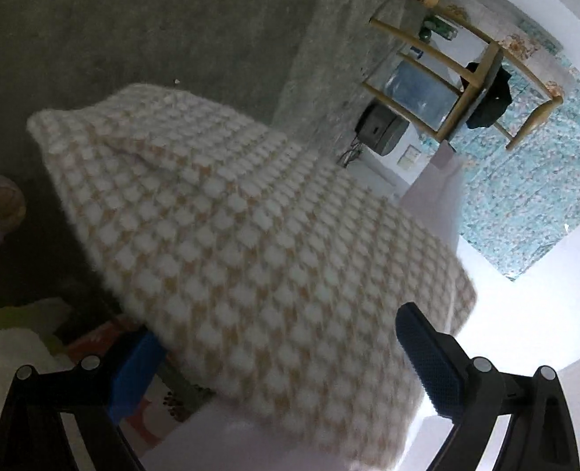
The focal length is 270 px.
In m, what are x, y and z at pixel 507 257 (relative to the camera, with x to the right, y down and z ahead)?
(1.511, 0.159, 1.452)

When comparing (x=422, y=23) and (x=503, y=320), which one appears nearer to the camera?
(x=422, y=23)

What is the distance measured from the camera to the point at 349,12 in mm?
545

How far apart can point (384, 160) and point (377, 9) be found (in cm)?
118.1

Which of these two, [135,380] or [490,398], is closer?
[490,398]

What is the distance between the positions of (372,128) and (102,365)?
1.45 meters

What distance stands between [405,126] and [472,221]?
79.5 centimetres

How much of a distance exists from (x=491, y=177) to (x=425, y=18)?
99.3 centimetres

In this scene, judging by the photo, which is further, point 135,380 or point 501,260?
point 501,260

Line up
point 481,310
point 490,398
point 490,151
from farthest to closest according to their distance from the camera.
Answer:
point 481,310, point 490,151, point 490,398

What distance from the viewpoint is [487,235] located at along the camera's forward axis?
149.4 cm

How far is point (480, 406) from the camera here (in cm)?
4.8

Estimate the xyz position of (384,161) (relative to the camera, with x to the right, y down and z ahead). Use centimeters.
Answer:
(64.0, -49.9, 173.4)

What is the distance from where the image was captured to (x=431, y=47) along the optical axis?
1.997 feet

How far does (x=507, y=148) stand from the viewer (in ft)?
3.04

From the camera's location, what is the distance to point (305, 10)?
1.465 ft

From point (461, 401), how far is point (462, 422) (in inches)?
0.52

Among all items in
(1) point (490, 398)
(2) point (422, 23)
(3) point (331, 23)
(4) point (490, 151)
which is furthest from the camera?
(4) point (490, 151)

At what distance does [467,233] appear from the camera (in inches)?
62.28

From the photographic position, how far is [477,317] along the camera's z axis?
1783mm

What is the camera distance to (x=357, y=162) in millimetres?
1812

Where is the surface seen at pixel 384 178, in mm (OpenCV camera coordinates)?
(661, -397, 1794)

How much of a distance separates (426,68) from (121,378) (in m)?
1.45
